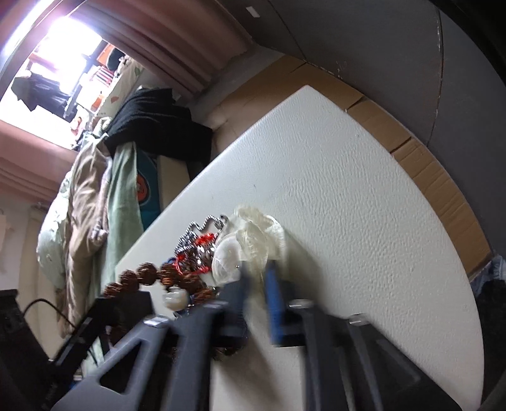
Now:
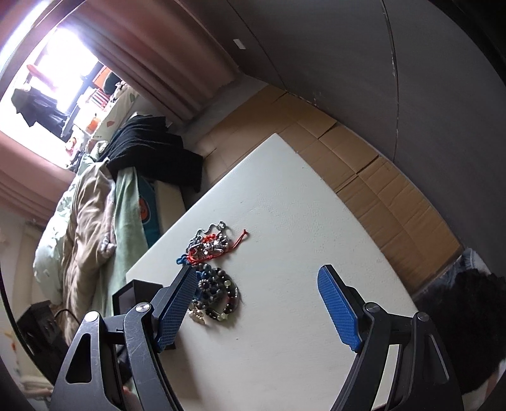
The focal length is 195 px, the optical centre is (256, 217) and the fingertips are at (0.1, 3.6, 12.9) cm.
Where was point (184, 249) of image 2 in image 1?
[173, 249]
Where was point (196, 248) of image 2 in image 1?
[187, 253]
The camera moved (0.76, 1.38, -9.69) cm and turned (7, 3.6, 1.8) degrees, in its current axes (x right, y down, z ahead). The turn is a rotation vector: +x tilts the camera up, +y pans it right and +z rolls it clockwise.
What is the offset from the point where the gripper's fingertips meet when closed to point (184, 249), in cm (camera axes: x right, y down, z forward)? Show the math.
In image 1: (173, 249)
Lens distortion: small
With the camera's turn undone = (173, 249) rotated by (-7, -3.6, -1.8) degrees = (157, 278)
Disparity in y = 278 - 249 = 29 px
Pixels from centre = 278 - 217 = 61 px
Depth = (focal length · move down - pixels from centre · move ahead) / disparity = (195 · 1.38 - 61 · (-9.69)) / 29 = (269.1 - (-591.09)) / 29 = 860.19 / 29 = 29.7 cm
Right of the camera ≈ -11.6 cm
Down from the camera ≈ 5.1 cm
From the fingertips = (right, down, depth) - fingertips = (-11.6, 5.1, 29.7) - (0.1, 3.6, 12.9) = (-11.7, 1.5, 16.8) cm
Between the fingers? no
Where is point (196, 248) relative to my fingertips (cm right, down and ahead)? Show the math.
In image 1: (187, 253)
Lens distortion: small
With the camera's turn undone = (187, 253) rotated by (-7, -3.6, -1.8) degrees = (172, 282)
Disparity in y = 282 - 248 = 34 px
Pixels from centre = 282 - 217 = 65 px
Depth = (focal length · move down - pixels from centre · move ahead) / disparity = (195 · 1.38 - 65 · (-9.69)) / 34 = (269.1 - (-629.85)) / 34 = 898.95 / 34 = 26.4 cm
Right of the camera ≈ -8.4 cm
Down from the camera ≈ 4.4 cm
From the fingertips = (right, down, depth) - fingertips = (-8.4, 4.4, 26.4) - (0.1, 3.6, 12.9) = (-8.5, 0.8, 13.5) cm
Between the fingers? no
